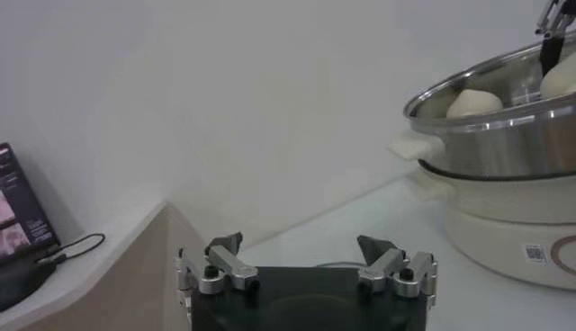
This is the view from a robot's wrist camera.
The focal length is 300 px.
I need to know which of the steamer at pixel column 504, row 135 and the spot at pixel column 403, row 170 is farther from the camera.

the spot at pixel column 403, row 170

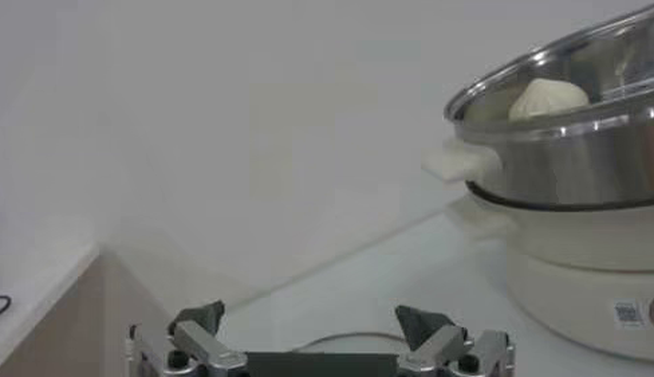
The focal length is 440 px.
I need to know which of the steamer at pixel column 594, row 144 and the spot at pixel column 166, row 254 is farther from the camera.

the spot at pixel column 166, row 254

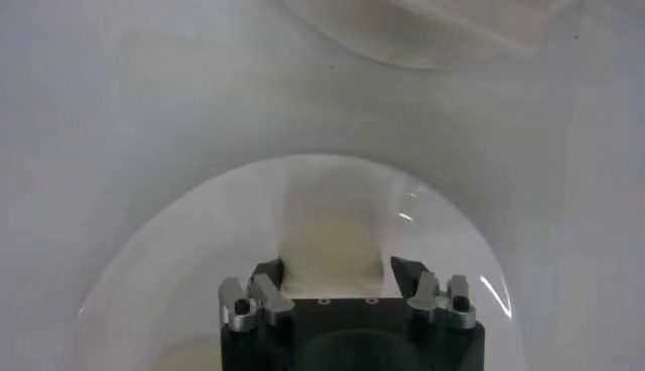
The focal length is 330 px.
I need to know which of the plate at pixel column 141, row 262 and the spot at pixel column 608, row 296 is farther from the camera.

the spot at pixel column 608, row 296

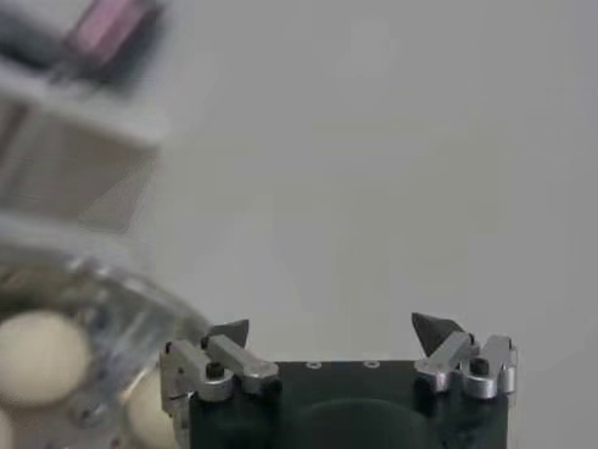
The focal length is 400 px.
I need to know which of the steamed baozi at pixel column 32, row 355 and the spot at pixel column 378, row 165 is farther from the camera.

the spot at pixel column 378, row 165

